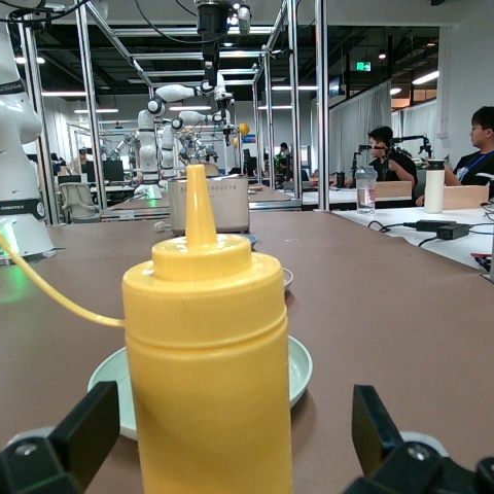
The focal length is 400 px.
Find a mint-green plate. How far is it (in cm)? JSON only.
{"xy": [113, 369], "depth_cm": 37.6}
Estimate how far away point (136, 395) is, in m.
0.15
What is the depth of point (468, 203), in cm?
171.7
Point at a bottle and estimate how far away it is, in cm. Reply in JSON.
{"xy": [205, 309], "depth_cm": 13.1}
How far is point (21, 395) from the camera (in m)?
0.37
